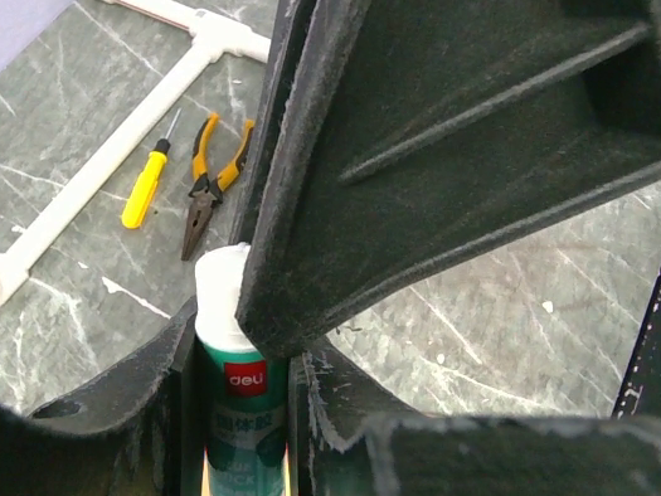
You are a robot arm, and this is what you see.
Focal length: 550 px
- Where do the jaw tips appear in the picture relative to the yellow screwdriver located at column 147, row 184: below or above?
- Below.
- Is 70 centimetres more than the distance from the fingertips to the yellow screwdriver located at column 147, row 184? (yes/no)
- Yes.
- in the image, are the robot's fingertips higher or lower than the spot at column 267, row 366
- Higher.
